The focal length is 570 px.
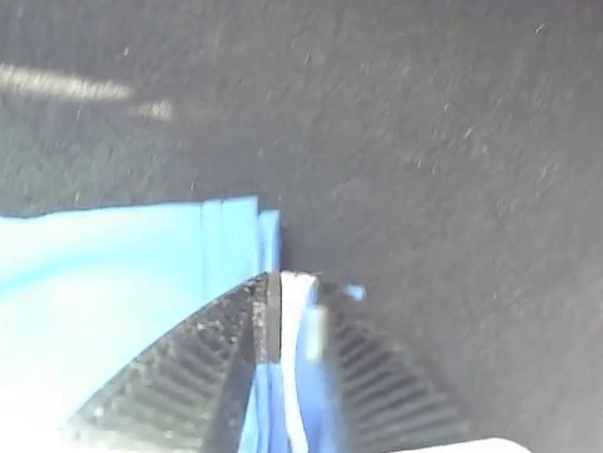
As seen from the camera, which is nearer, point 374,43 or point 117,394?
point 117,394

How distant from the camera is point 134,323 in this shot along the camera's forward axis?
0.16m

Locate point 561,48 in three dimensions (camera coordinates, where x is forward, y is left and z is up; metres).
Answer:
(0.171, -0.078, 0.054)

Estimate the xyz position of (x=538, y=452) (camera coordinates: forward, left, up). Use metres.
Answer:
(0.182, -0.074, -0.070)

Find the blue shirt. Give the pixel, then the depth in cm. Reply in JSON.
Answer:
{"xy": [77, 286], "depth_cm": 16.4}

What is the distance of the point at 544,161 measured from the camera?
0.571ft

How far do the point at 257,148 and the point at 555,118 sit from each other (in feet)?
0.30

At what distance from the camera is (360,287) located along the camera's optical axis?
0.591ft

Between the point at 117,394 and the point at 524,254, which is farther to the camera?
the point at 524,254

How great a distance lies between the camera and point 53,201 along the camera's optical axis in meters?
0.18

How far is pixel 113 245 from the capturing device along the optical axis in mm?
164

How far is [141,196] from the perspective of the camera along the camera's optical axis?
181mm

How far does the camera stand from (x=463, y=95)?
6.85 inches

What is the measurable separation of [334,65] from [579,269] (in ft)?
0.32

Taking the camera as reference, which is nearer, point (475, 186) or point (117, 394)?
point (117, 394)

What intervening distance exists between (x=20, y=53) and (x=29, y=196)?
0.05 m

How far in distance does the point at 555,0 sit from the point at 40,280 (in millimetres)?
173

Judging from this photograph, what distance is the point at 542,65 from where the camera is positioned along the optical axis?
0.17 meters
